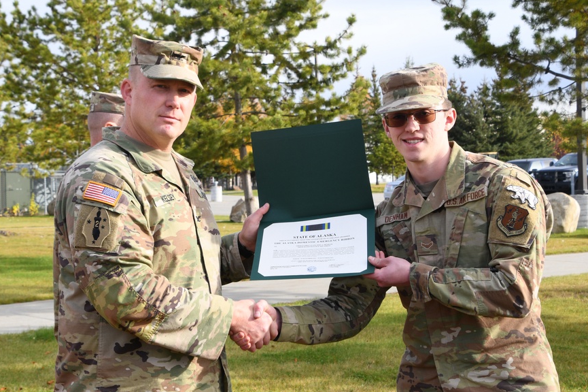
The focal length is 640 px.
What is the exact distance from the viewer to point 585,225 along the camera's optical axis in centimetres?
1821

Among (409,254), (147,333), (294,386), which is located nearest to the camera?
(147,333)

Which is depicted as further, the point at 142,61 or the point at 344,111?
the point at 344,111

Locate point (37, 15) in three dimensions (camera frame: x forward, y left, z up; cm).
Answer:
(1815, 738, 518)

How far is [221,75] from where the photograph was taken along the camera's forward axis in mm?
12867

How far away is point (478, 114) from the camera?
40.3 metres

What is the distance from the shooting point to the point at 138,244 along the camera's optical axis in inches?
99.1

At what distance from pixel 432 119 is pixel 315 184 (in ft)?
2.11

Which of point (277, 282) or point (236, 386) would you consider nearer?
point (236, 386)

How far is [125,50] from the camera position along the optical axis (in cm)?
1848

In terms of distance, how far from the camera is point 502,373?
2626 mm

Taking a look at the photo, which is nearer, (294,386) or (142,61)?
(142,61)

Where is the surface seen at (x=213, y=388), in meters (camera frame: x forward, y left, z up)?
(2.79, 0.35, -0.84)

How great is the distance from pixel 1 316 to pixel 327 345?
443cm

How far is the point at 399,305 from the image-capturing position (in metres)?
8.81

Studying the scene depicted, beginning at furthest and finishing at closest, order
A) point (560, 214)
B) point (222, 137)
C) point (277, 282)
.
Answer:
point (560, 214) → point (222, 137) → point (277, 282)

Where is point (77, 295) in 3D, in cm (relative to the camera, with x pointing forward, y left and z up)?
(258, 88, -40)

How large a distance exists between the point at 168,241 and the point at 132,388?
61cm

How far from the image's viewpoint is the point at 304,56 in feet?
43.6

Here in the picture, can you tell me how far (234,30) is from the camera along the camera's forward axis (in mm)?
12493

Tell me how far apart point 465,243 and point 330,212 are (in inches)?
27.7

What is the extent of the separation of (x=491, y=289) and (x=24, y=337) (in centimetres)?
616

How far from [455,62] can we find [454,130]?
32.2m
